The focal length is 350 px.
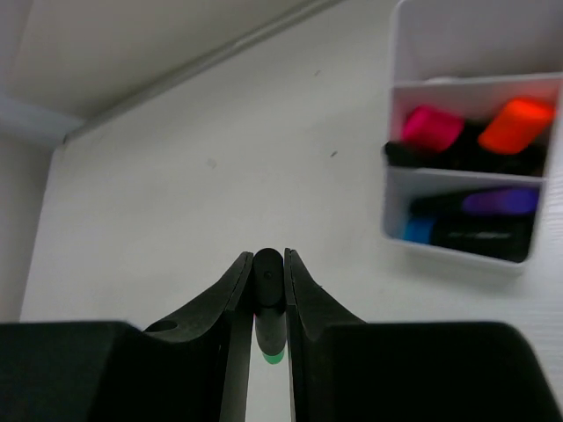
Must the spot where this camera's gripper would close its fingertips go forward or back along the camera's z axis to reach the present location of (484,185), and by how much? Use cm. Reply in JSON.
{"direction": "forward", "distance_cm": 6.4}

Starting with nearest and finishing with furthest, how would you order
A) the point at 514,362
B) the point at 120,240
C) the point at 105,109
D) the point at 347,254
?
the point at 514,362 → the point at 347,254 → the point at 120,240 → the point at 105,109

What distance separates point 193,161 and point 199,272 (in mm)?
163

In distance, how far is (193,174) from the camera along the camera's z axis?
49.4 centimetres

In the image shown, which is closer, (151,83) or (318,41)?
(318,41)

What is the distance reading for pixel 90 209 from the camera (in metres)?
0.631

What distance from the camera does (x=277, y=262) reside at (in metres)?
0.128

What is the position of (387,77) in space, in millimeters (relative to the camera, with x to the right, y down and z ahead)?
(109, -142, 361)

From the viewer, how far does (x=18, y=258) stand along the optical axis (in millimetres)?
748

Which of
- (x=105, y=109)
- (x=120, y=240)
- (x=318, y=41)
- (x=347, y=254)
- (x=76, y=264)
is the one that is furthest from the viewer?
(x=105, y=109)

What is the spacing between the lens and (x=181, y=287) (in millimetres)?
452

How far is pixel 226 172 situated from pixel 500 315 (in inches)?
13.22

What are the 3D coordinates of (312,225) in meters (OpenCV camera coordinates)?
(0.031, 0.013, 0.368)

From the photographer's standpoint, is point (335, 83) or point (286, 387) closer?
point (286, 387)

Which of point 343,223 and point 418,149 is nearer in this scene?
point 418,149

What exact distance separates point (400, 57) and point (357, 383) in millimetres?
245

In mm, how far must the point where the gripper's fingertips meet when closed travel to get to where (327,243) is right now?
211

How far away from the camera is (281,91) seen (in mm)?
439

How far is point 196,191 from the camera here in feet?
1.577

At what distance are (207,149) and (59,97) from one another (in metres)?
0.444

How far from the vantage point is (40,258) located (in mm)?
693

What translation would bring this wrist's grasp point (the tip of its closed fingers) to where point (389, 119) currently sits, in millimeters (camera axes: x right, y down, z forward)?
(77, -83, 84)

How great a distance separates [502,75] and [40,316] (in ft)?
2.562

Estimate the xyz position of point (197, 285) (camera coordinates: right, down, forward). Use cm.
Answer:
(-10.8, 9.0, 43.7)

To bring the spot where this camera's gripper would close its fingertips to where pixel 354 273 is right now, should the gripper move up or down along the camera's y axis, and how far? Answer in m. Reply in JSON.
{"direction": "down", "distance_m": 0.038}

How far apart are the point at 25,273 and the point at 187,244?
0.529 meters

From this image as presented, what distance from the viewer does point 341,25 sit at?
16.21 inches
